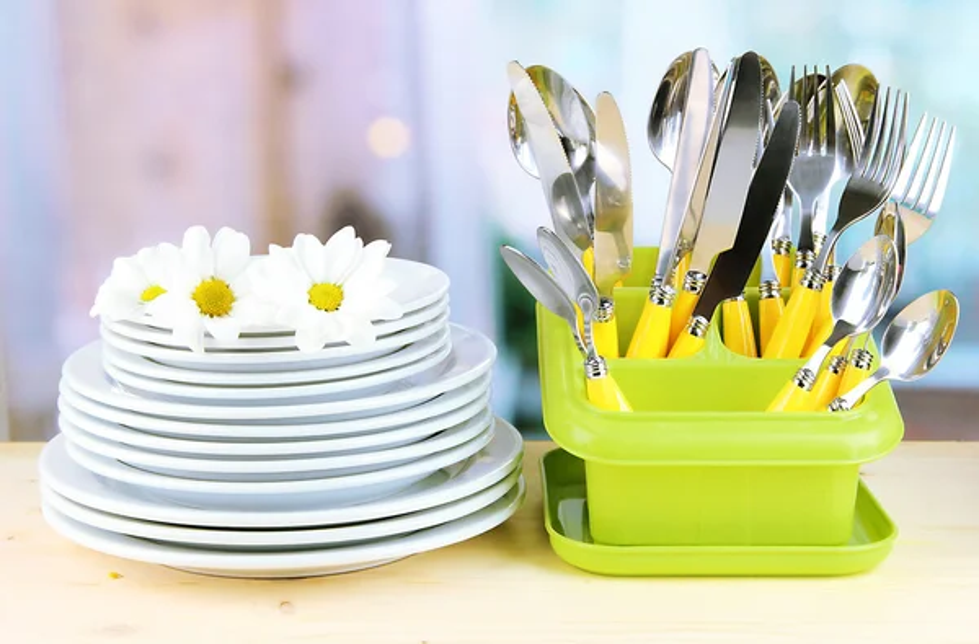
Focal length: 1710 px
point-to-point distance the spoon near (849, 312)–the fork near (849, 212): 70 millimeters
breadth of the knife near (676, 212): 18 millimeters
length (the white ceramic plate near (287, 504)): 240 millimeters
